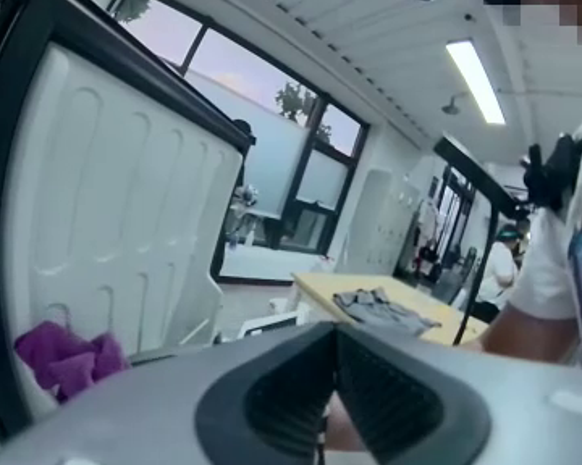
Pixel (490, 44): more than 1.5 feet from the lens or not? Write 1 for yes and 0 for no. 1
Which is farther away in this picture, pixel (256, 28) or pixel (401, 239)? Pixel (401, 239) is deeper.
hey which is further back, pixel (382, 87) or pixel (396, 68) Pixel (382, 87), it's more distant.
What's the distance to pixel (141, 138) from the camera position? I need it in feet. The depth is 0.7 feet.
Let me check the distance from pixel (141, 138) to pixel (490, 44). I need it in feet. It comes to 7.5 feet.
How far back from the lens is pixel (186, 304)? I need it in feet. The depth is 1.4 feet.
